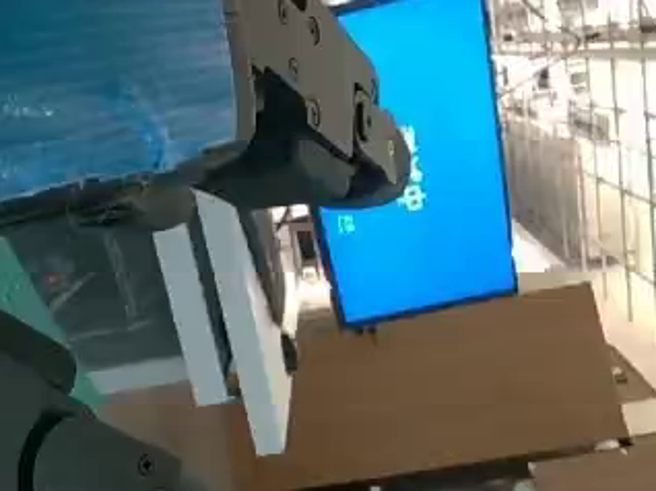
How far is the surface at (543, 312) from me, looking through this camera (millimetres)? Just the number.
3291

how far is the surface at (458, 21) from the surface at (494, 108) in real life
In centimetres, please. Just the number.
16.2

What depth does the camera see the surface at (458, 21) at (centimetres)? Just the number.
143.8

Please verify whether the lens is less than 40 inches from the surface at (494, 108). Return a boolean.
False

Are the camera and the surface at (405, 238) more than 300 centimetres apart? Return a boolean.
False

